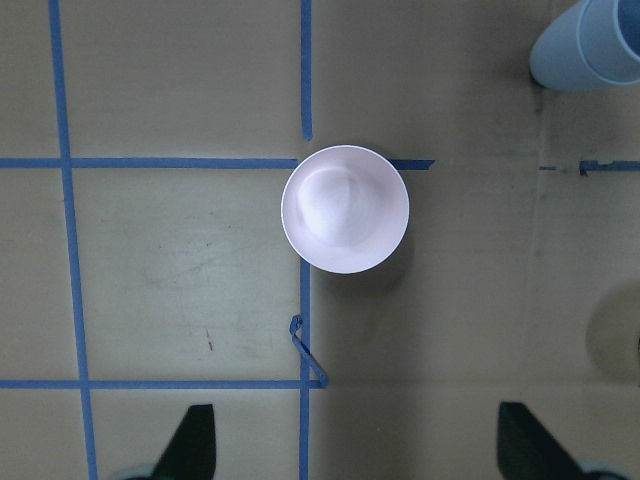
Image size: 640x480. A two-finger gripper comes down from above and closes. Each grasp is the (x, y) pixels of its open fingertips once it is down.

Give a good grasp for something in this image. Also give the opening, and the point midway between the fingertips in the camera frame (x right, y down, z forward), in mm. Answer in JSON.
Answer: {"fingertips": [[356, 200], [406, 172]], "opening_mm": 55, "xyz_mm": [55, -52, 452]}

